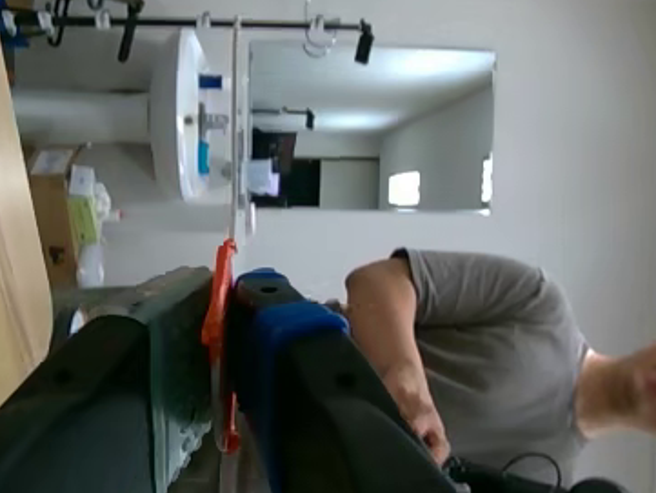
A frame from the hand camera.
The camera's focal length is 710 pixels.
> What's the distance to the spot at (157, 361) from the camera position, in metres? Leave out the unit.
0.101
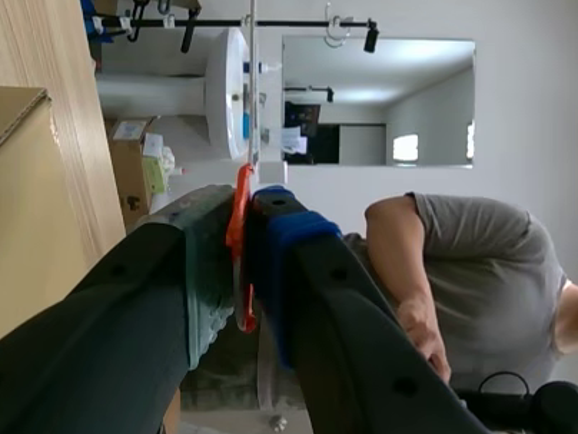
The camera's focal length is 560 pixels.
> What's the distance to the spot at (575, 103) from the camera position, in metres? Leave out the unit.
2.377
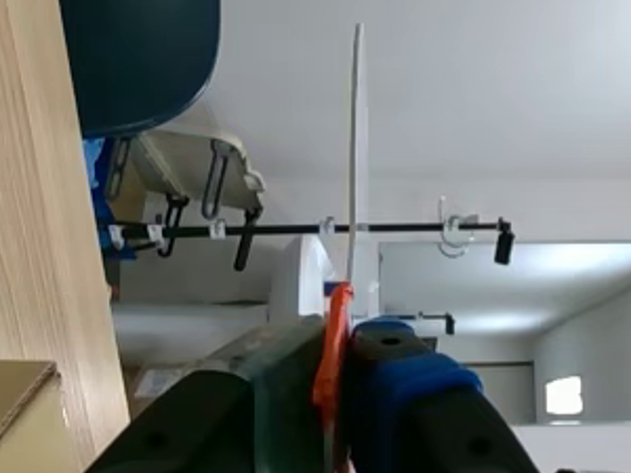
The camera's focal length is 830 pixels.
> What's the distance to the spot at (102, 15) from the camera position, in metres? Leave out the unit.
0.553
